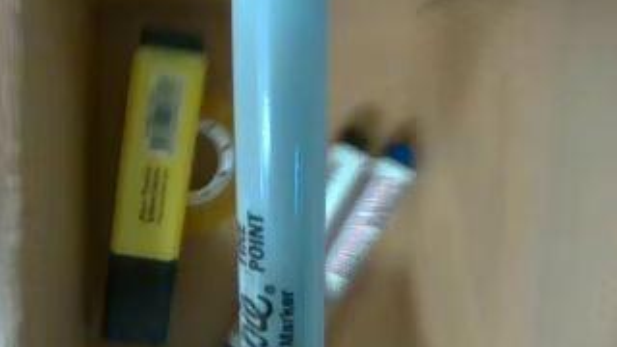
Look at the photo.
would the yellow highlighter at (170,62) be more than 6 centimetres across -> No
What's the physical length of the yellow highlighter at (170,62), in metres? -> Probably 0.115 metres.
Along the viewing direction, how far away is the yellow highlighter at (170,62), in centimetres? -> Maybe 22.0 centimetres.
